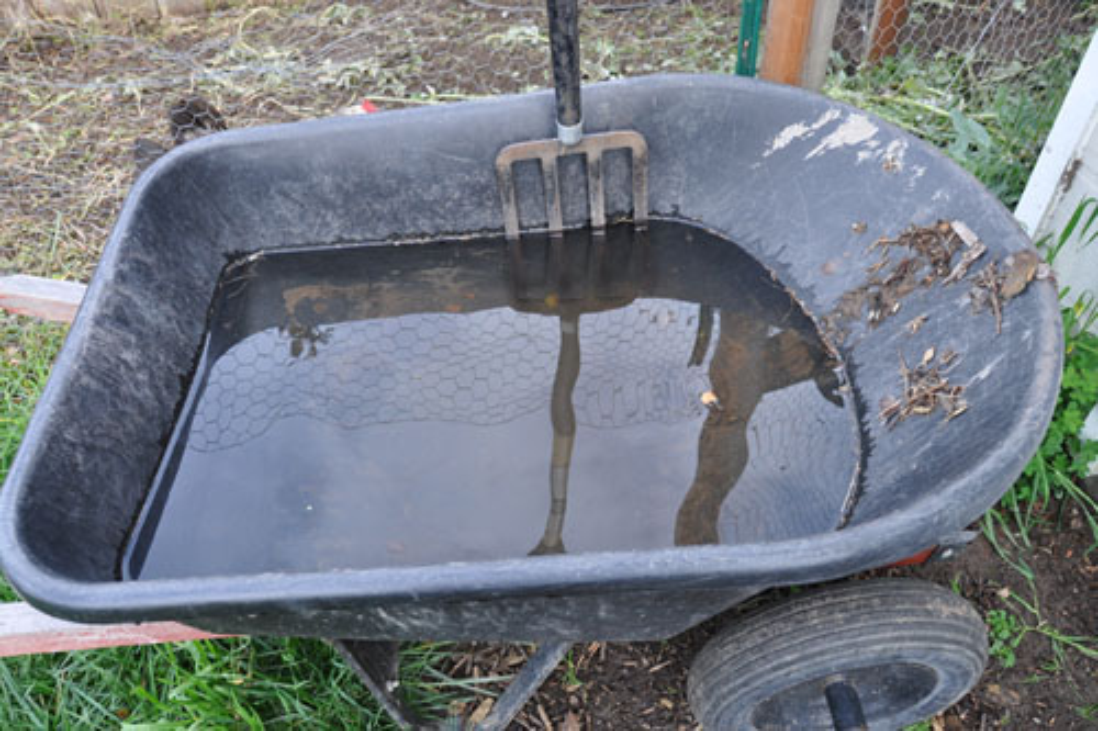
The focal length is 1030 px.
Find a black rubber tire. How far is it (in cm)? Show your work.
Pixel: (848, 644)
Opposite edges: (688, 683), (984, 633)
Apparent size = √((984 - 688)² + (683 - 633)²) = 300 px
Real size ≈ 35.0 cm
Depth = focal length × real size / apparent size = 1030 × 35.0 / 300 = 120.2 cm
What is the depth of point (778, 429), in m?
1.43
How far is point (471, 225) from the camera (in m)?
1.65
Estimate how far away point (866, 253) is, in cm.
143.7
